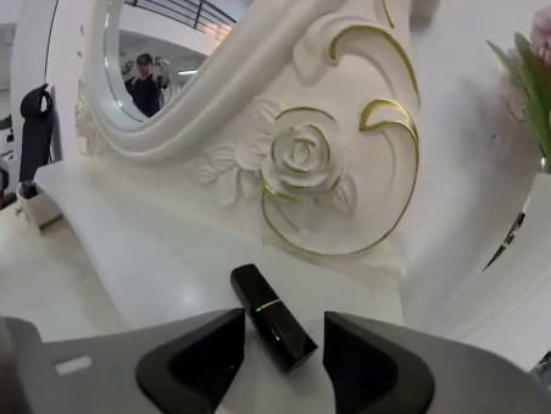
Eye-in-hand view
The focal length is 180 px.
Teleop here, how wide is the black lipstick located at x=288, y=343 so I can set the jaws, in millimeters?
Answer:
20 millimeters.
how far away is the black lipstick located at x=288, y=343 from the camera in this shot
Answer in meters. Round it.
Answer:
0.08 meters.
